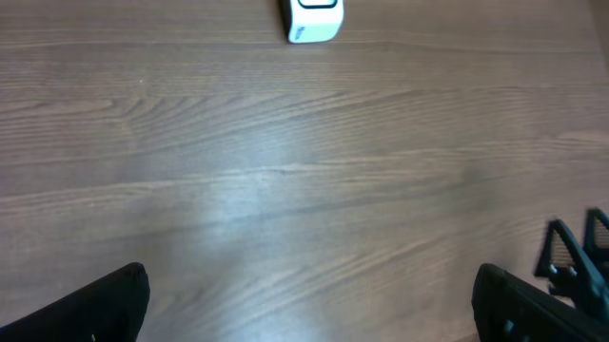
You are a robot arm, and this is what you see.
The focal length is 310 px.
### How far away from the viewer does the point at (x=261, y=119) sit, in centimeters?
50

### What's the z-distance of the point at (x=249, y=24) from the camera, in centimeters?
52

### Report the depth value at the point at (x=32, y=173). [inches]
16

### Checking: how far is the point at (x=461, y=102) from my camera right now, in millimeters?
633

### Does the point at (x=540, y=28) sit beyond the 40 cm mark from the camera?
yes

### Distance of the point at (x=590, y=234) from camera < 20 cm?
no

